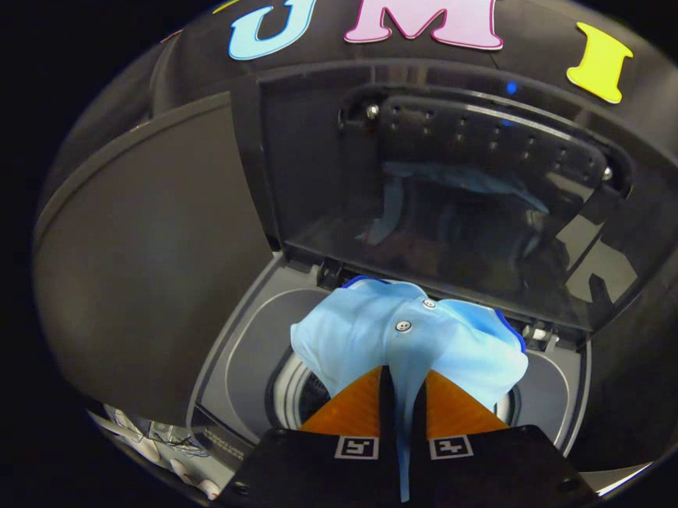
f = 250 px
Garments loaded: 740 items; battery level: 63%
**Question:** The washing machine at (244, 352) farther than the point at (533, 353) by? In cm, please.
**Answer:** 7 centimetres more distance.

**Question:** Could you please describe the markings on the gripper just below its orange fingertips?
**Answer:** There are two square black-and-white markers, one on each side of the gripper.

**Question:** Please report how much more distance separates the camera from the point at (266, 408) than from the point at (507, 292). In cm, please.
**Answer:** The point at (266, 408) is farther by 5 centimetres.

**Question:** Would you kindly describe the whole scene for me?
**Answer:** A gripper with orange fingertips is holding a light blue garment with buttons over the opening of a top-loading washing machine. The machine's dark lid is raised behind the garment, and colorful letters are visible along the top of the view.

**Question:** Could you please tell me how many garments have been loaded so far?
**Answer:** 740 items.

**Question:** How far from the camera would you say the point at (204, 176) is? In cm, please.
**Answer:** I'd estimate 22 centimetres.

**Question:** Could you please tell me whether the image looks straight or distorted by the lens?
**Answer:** Distorted, with a strong fisheye curve.

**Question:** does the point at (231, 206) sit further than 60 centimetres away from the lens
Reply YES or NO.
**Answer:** NO

